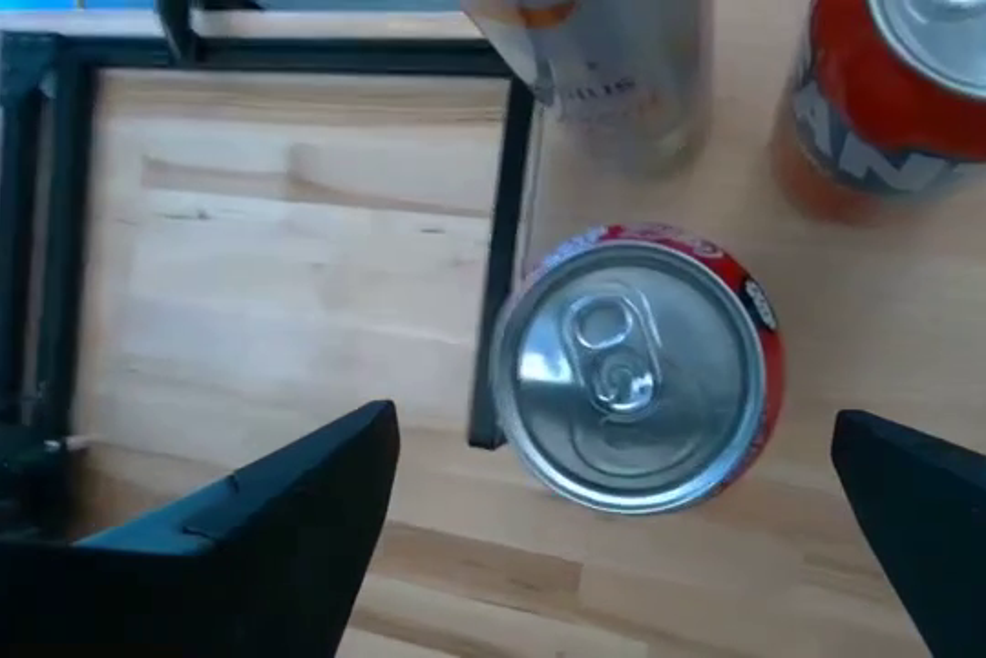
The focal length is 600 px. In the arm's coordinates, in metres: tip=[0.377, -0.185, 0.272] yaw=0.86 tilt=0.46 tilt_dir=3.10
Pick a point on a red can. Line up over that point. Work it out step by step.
Red can: pixel (638, 388)
Going straight down, the gripper lands at: (638, 425)
Gap right in the picture ~ 0.000 m
Gap up in the picture ~ 0.006 m
Picture right, in the arm's axes = (cos(yaw), sin(yaw)) = (cos(0.86), sin(0.86)) = (0.652, 0.758)
Picture up, in the arm's axes = (-sin(yaw), cos(yaw)) = (-0.758, 0.652)
Move = gap right * picture right + gap up * picture up = 0.000 * (0.652, 0.758) + 0.006 * (-0.758, 0.652) = (-0.005, 0.004) m
New position = tip + move = (0.377, -0.185) + (-0.005, 0.004) = (0.372, -0.181) m
Distance to move = sqrt((-0.005)**2 + 0.004**2) = 0.006 m
Lined up before the move (within 0.02 m)? 0.006 < 0.02, so yes
